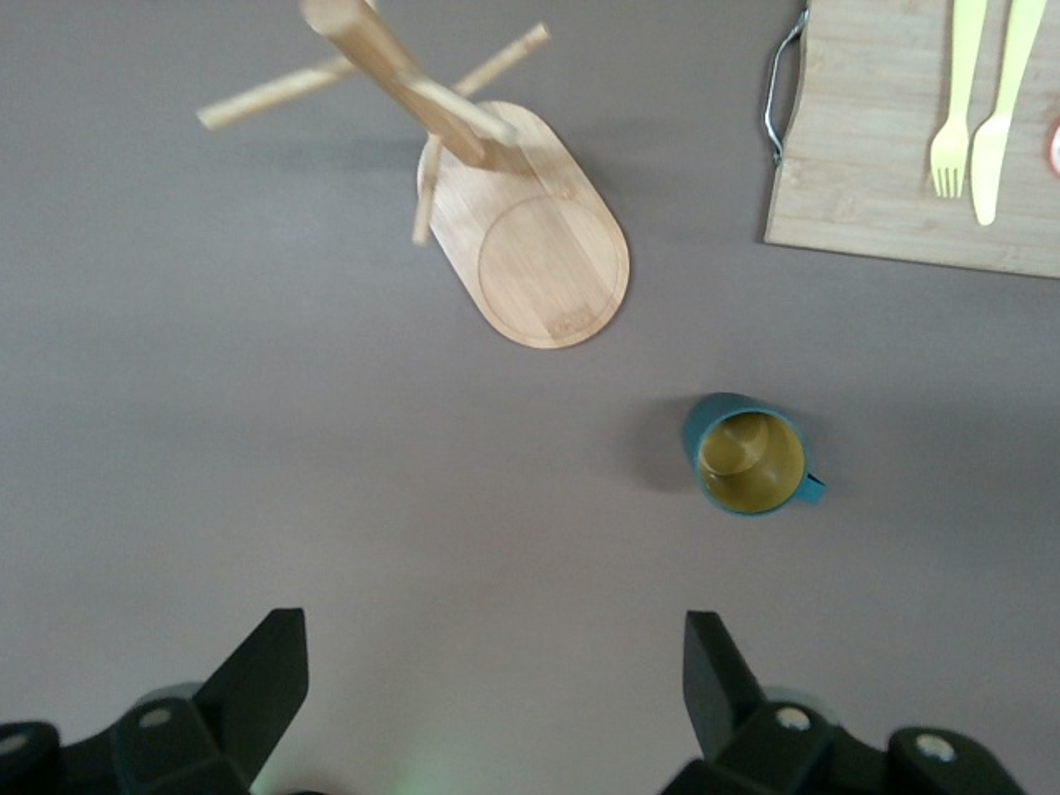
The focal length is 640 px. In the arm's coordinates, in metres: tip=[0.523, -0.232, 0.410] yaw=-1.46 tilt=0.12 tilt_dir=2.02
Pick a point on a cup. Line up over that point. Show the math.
Cup: at (749, 454)
Going straight down, the gripper lands at: (577, 414)
Gap right in the picture ≈ 0.149 m
Gap up in the picture ≈ -0.034 m
Picture right, in the arm's axes = (cos(yaw), sin(yaw)) = (cos(-1.46), sin(-1.46)) = (0.111, -0.994)
Picture up, in the arm's axes = (-sin(yaw), cos(yaw)) = (0.994, 0.111)
Move = gap right × picture right + gap up × picture up = 0.149 × (0.111, -0.994) + (-0.034) × (0.994, 0.111) = (-0.017, -0.152) m
Target = tip + move = (0.523, -0.232) + (-0.017, -0.152) = (0.506, -0.384) m
Length of the move = √((-0.017)² + (-0.152)²) = 0.153 m
Lined up already (within 0.02 m)? 0.153 ≥ 0.02, so no
